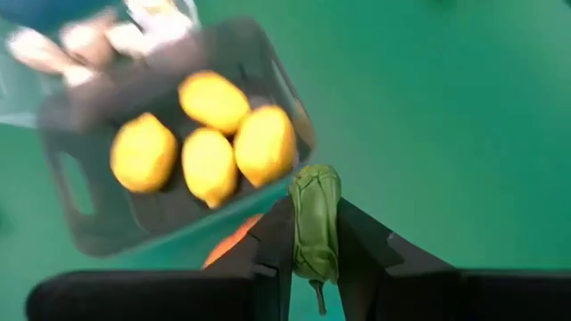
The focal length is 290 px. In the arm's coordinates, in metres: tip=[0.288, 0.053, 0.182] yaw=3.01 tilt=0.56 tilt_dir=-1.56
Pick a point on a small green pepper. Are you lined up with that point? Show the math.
Small green pepper: pixel (314, 224)
Spot straight below the gripper: (313, 211)
Gap right in the image ≈ 0.001 m
Gap up in the image ≈ -0.004 m
Image right, in the arm's axes = (cos(yaw), sin(yaw)) = (cos(3.01), sin(3.01)) = (-0.991, 0.131)
Image up, in the arm's axes = (-sin(yaw), cos(yaw)) = (-0.131, -0.991)
Move = gap right × image right + gap up × image up = 0.001 × (-0.991, 0.131) + (-0.004) × (-0.131, -0.991) = (0.000, 0.004) m
Goal = tip + move = (0.288, 0.053) + (0.000, 0.004) = (0.288, 0.057) m
Distance to move = √(0.000² + 0.004²) = 0.004 m
Lined up (within 0.02 m)? 0.004 < 0.02, so yes
